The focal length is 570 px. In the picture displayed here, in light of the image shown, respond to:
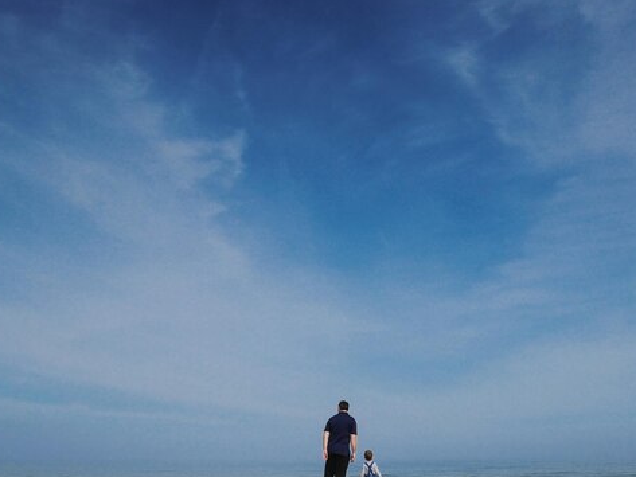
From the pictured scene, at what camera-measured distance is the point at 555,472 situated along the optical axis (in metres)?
40.5

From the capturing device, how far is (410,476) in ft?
143

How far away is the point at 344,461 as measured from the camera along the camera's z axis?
14.3 meters

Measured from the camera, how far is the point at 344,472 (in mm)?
14256

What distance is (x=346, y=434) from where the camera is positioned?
14.3 meters

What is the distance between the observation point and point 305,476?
42.8 m
